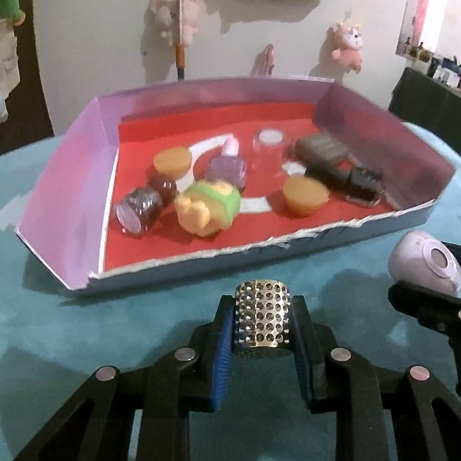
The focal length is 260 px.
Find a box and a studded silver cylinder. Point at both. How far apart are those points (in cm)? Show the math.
Box: at (103, 154), depth ≈ 24.4 cm
Studded silver cylinder: at (261, 302), depth ≈ 10.8 cm
Gap across the image ≈ 21.1 cm
Depth gap = 24.4 - 10.8 = 13.6 cm
Total distance = sqrt(gap across the image^2 + depth gap^2) = sqrt(21.1^2 + 13.6^2) = 25.1 cm
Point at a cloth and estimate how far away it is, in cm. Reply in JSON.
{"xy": [247, 456], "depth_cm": 9.9}
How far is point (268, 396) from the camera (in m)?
0.122
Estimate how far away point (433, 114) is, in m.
0.975
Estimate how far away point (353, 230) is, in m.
0.170
